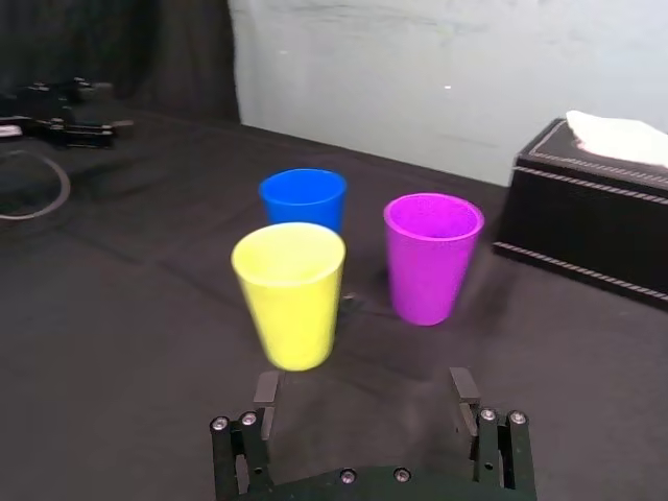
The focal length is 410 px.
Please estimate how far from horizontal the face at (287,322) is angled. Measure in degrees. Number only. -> 81
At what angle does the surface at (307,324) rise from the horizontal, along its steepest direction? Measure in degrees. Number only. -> 81
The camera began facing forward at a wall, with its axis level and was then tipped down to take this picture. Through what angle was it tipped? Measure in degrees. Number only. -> 34
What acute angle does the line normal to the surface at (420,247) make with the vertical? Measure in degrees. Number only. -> 84
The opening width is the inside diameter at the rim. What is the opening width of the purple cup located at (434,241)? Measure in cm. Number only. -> 6.0
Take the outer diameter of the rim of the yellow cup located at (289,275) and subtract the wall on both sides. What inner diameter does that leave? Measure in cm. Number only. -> 5.8
